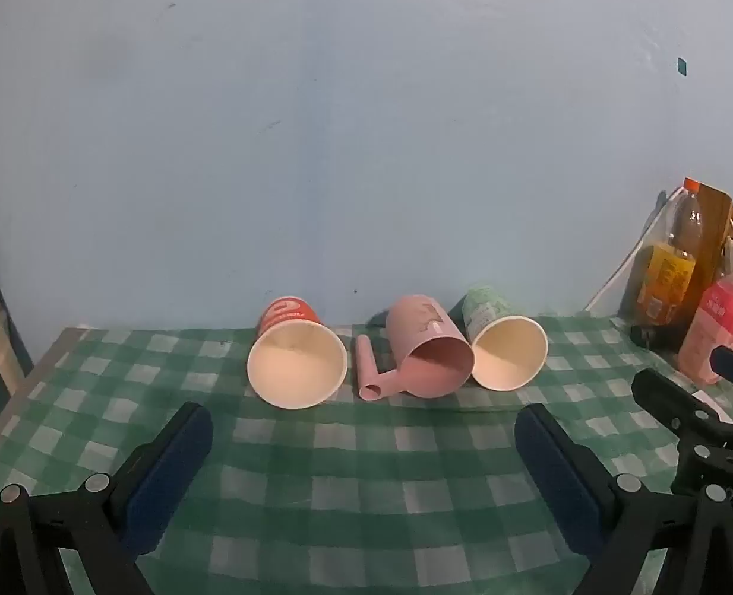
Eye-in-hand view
At what distance from the camera does the handle at (366,361) appear (m)? Digits only.
0.369
nearer the camera? the green checked table at (365,492) or the green paper cup at (504,347)
green checked table
The surface at (379,538) or the red paper cup at (296,353): which one is farther away from the camera?
red paper cup at (296,353)
depth check: the surface at (100,344) vs the surface at (250,534), which is farther
surface at (100,344)
Where along the depth axis is the surface at (460,28), counting from the camera (m)? Digits only.
0.317
